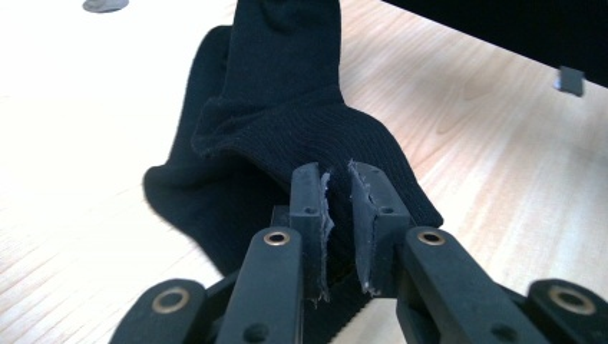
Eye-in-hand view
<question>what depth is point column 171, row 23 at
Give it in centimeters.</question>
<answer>Around 33.2 centimeters.</answer>
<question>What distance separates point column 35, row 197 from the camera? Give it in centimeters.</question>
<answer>Around 19.2 centimeters.</answer>
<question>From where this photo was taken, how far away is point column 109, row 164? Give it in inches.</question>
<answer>Around 8.3 inches.</answer>
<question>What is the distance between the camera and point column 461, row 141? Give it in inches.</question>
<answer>Around 9.7 inches.</answer>
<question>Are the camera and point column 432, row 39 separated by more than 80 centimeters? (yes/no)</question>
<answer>No.</answer>
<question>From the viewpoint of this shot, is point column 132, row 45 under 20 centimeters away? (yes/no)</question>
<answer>No.</answer>
